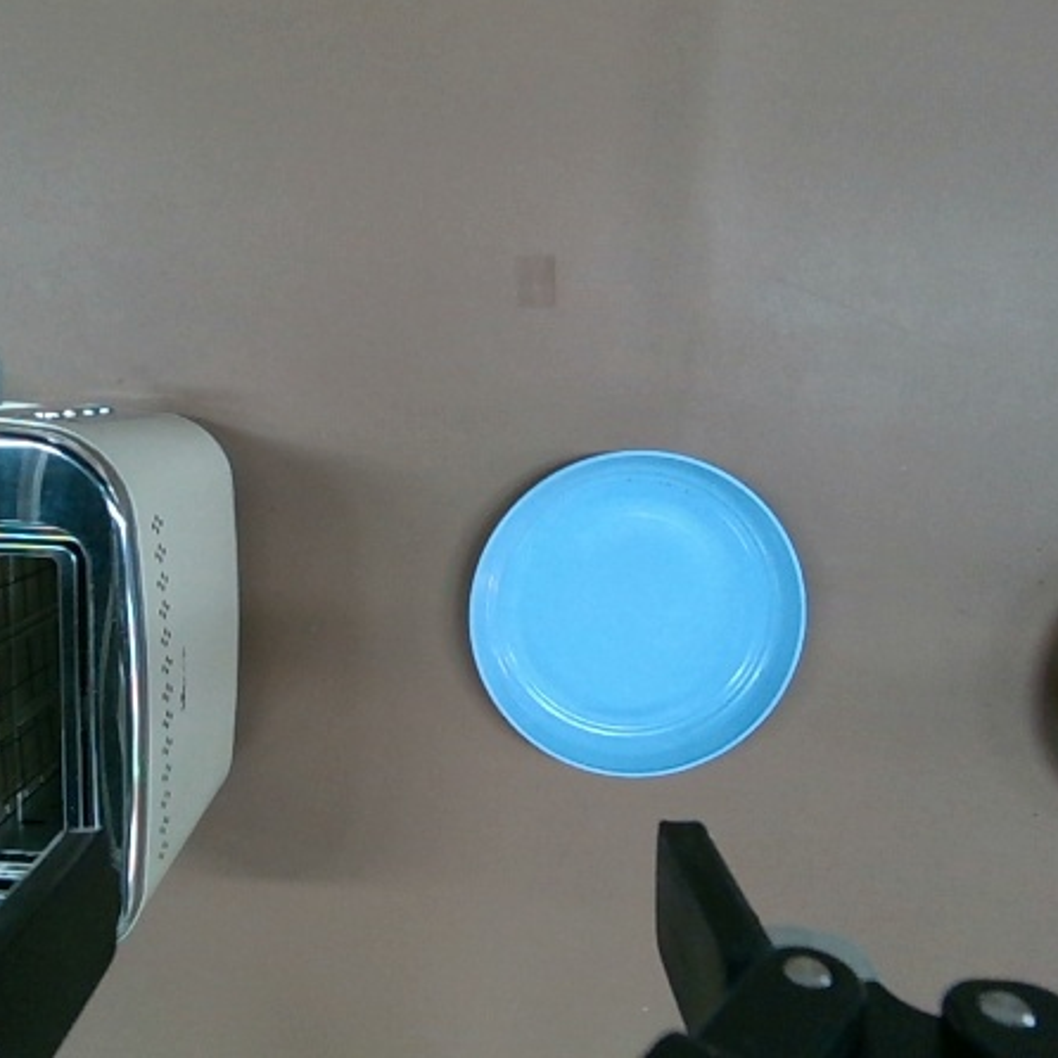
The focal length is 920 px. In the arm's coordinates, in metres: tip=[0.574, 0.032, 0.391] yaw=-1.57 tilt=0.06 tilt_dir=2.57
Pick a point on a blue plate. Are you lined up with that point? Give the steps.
Blue plate: at (639, 584)
Going straight down, the gripper lands at: (455, 508)
Offset right in the image ≈ 0.111 m
Offset up in the image ≈ -0.048 m
Image right, in the arm's axes = (cos(yaw), sin(yaw)) = (cos(-1.57), sin(-1.57)) = (0.001, -1.000)
Image up, in the arm's axes = (-sin(yaw), cos(yaw)) = (1.000, 0.001)
Move = offset right × image right + offset up × image up = 0.111 × (0.001, -1.000) + (-0.048) × (1.000, 0.001) = (-0.048, -0.111) m
Goal = tip + move = (0.574, 0.032) + (-0.048, -0.111) = (0.526, -0.079) m
Length of the move = √((-0.048)² + (-0.111)²) = 0.121 m
Lined up (within 0.02 m)? 0.121 ≥ 0.02, so no
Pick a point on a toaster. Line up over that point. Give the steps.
Toaster: at (74, 530)
Going straight down, the gripper lands at: (455, 508)
Offset right in the image ≈ -0.151 m
Offset up in the image ≈ 0.021 m, ignoring height (the point only appears below the landing spot because of the viewpoint)
Image right, in the arm's axes = (cos(yaw), sin(yaw)) = (cos(-1.57), sin(-1.57)) = (0.001, -1.000)
Image up, in the arm's axes = (-sin(yaw), cos(yaw)) = (1.000, 0.001)
Move = offset right × image right + offset up × image up = -0.151 × (0.001, -1.000) + 0.021 × (1.000, 0.001) = (0.021, 0.151) m
Goal = tip + move = (0.574, 0.032) + (0.021, 0.151) = (0.595, 0.183) m
Length of the move = √(0.021² + 0.151²) = 0.152 m
Already lined up (within 0.02 m)? 0.152 ≥ 0.02, so no
